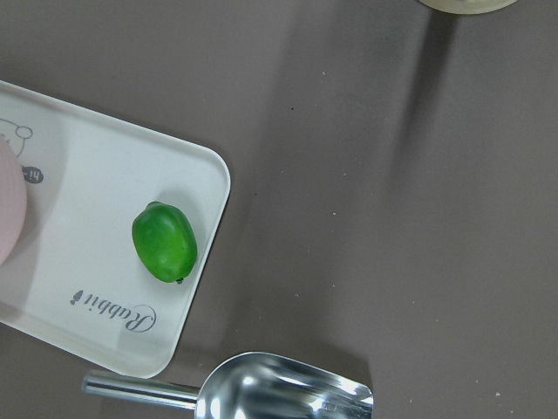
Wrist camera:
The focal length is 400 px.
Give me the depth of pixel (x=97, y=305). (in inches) It's roughly 15.1 inches from the lens.
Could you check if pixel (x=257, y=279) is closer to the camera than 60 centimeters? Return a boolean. True
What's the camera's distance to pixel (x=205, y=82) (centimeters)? Approximately 38.8 centimeters.
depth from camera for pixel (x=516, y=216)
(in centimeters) It's roughly 34.2 centimeters from the lens.
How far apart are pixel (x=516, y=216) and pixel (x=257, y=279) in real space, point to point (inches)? Best guess: 9.1 inches.
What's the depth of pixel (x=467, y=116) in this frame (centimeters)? Pixel (x=467, y=116) sits about 35.3 centimeters away.
